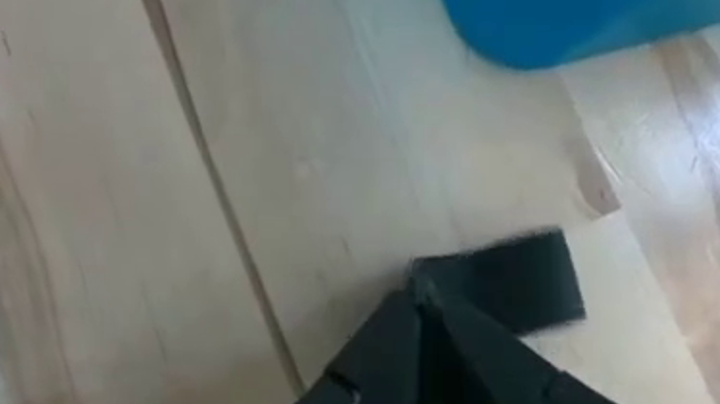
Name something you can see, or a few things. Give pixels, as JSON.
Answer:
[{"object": "small dark rubber band", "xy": [507, 285]}]

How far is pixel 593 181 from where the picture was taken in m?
0.15

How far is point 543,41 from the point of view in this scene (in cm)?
13.3

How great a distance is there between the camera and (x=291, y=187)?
0.13 m

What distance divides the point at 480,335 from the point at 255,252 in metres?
0.05

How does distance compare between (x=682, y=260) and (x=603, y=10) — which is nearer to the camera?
(x=603, y=10)

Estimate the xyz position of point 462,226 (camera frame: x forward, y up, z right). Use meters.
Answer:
(0.135, -0.005, 0.022)

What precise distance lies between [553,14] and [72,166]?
9.6 centimetres

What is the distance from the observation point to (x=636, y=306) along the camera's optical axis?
141 mm

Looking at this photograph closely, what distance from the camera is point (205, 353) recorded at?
0.372 feet

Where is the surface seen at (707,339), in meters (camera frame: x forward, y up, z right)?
(0.143, -0.032, 0.082)

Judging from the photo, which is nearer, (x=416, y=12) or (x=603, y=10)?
(x=603, y=10)

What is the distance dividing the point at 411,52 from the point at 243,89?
0.04 metres

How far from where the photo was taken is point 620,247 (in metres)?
0.14

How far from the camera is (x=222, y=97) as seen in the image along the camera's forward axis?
0.421 ft

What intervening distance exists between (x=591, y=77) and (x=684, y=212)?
40 millimetres

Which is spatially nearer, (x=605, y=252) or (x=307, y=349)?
(x=307, y=349)

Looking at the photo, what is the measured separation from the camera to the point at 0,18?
0.12m
